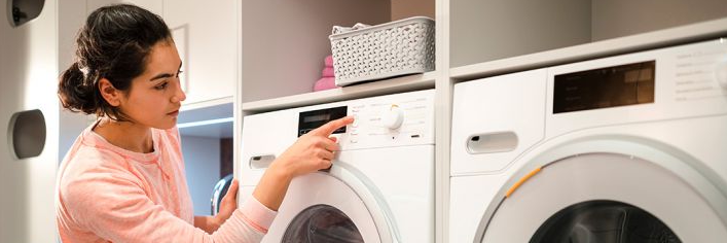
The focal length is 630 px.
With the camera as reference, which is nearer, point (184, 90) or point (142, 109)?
point (142, 109)

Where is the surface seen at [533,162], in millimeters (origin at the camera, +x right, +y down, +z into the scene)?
(286, 68, 1061)

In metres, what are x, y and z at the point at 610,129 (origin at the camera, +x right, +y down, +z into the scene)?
(0.38, 0.01, 0.98)

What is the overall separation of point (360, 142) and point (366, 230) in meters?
0.19

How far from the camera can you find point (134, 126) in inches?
53.6

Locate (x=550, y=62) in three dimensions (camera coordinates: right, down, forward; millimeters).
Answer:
(322, -102, 1084)

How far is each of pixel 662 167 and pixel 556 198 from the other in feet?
0.59

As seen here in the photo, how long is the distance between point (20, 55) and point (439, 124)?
6.72 feet

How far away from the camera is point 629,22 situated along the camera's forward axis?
1638 mm

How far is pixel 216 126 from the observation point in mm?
2416

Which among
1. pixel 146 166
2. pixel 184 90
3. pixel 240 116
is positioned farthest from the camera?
pixel 184 90

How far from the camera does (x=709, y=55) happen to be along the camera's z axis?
897 mm

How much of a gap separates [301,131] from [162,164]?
33 centimetres

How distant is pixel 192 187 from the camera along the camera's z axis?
9.26 feet

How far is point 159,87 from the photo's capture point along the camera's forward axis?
1.27 metres

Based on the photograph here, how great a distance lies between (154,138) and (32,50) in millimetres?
1330

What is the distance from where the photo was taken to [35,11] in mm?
2680

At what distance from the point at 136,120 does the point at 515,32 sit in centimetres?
85

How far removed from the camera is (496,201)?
1.11 meters

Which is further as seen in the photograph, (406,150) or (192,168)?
(192,168)

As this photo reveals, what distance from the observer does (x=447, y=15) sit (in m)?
1.22

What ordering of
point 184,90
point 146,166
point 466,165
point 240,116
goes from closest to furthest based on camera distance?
point 466,165
point 146,166
point 240,116
point 184,90

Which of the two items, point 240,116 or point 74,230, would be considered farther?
point 240,116
